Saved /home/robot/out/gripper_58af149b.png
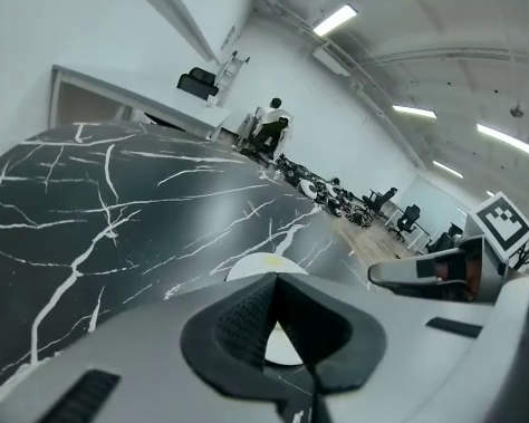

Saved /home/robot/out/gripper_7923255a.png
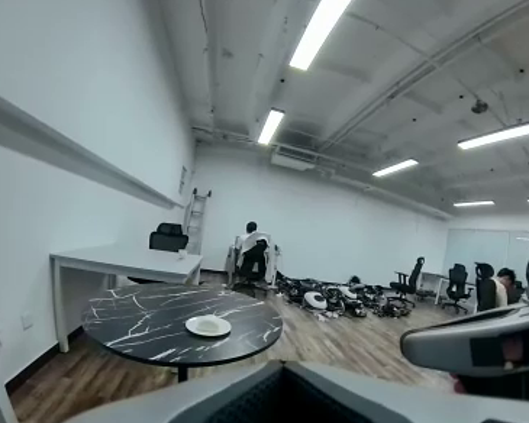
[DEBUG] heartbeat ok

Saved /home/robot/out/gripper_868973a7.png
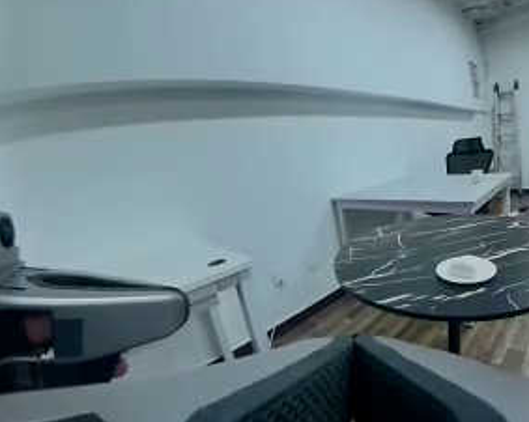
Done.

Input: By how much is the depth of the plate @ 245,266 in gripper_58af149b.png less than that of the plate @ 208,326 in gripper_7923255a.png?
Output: 43 centimetres
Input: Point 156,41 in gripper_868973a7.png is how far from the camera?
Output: ~121 centimetres
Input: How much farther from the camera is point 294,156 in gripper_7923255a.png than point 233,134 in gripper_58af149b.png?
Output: 92 centimetres
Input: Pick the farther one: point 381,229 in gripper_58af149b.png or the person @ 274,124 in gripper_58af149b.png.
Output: Point 381,229 in gripper_58af149b.png
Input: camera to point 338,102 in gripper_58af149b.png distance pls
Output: ~371 centimetres
